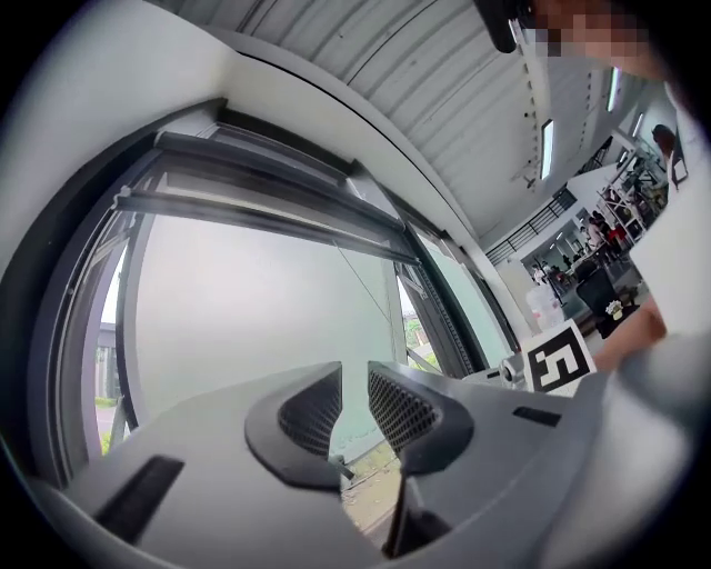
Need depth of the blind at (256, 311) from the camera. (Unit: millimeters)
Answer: About 356 millimeters from the camera.
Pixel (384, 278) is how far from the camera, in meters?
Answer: Its depth is about 0.717 meters.
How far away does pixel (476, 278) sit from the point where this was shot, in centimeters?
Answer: Roughly 186.5 centimeters.
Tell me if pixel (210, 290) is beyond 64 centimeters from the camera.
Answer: No.
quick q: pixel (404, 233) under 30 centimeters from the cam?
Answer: No.
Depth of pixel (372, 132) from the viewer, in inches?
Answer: Around 35.1 inches.
